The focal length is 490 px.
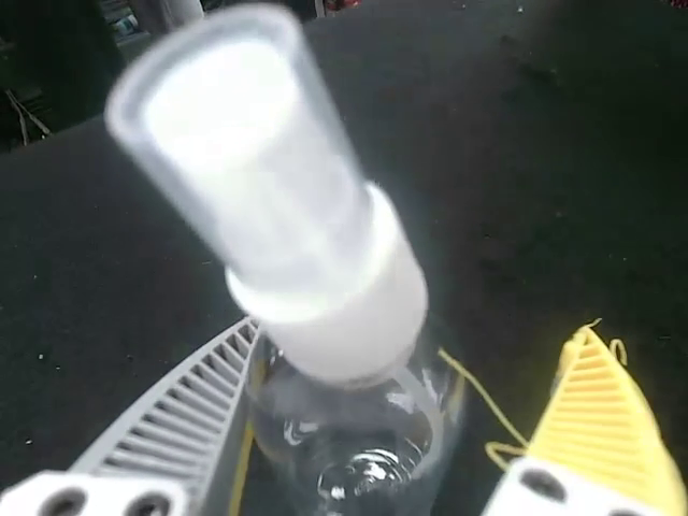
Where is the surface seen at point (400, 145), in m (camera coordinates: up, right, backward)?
(0.063, 0.041, -0.291)

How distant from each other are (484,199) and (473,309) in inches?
2.75

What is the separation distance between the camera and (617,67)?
31.8cm

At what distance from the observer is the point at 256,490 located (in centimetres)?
16.8

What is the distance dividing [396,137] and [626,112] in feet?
0.44

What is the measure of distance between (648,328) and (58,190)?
32.2 centimetres

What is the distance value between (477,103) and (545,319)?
16.4 centimetres

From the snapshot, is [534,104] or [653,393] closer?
[653,393]

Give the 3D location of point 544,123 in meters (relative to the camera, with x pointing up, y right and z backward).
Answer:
(0.075, 0.125, -0.288)

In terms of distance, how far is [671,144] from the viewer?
262 mm

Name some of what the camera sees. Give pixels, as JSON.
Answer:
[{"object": "clear bottle", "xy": [344, 452]}]

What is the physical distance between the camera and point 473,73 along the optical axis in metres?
0.34

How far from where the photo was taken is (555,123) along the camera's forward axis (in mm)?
287

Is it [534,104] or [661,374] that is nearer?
[661,374]

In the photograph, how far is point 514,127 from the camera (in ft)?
0.95

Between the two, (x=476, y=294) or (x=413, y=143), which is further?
(x=413, y=143)

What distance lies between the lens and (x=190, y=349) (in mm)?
211

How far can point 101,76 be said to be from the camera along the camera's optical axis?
1305 mm
